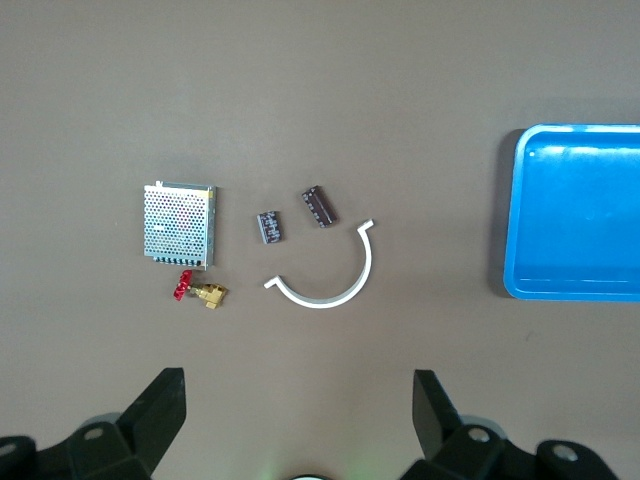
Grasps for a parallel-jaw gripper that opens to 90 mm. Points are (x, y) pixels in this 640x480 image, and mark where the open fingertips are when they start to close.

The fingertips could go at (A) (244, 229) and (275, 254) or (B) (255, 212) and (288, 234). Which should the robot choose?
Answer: B

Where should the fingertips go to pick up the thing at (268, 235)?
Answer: [[257, 229], [285, 222]]

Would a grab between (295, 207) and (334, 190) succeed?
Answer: Yes

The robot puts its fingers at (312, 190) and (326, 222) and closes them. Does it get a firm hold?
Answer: No

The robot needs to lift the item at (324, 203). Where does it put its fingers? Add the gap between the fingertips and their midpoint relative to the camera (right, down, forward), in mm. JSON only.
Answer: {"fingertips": [[306, 214], [332, 198]], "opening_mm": 48, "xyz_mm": [-5, -59, 610]}

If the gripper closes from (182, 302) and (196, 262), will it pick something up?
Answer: No

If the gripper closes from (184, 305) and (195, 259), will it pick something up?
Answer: No

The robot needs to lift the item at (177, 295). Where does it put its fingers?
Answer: [[176, 278], [198, 285]]

